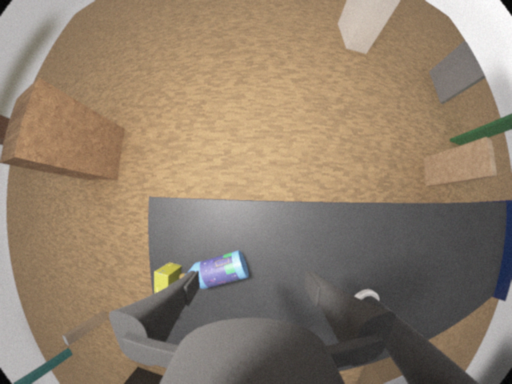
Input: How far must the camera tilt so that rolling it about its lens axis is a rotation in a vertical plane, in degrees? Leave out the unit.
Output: 86
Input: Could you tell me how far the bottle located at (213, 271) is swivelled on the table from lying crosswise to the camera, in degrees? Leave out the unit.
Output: 19
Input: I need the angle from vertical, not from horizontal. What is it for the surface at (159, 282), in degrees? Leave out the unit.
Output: 90
